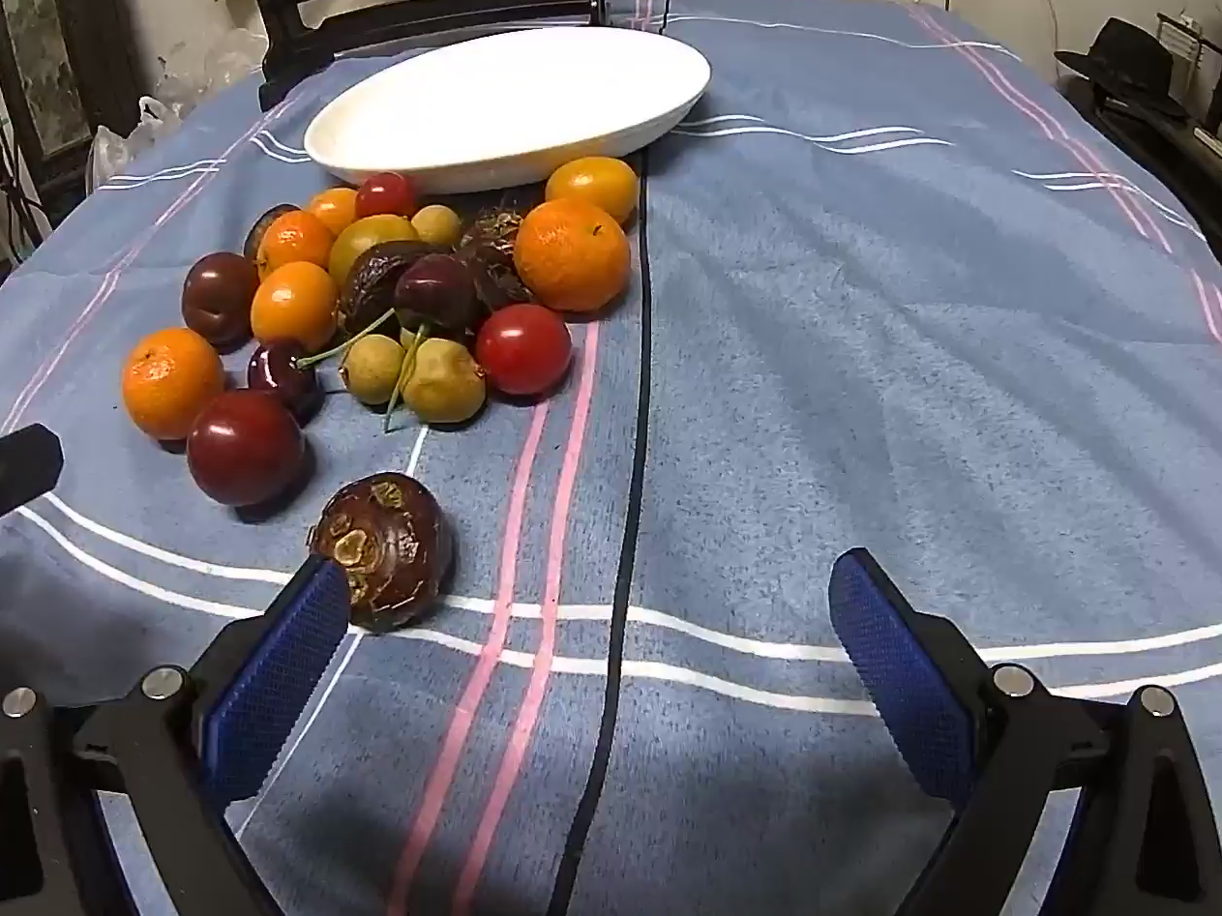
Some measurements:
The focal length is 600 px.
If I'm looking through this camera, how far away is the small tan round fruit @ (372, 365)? 188 millimetres
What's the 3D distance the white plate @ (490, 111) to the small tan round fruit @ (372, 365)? 257 millimetres
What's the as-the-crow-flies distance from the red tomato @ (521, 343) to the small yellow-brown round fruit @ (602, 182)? 98 millimetres
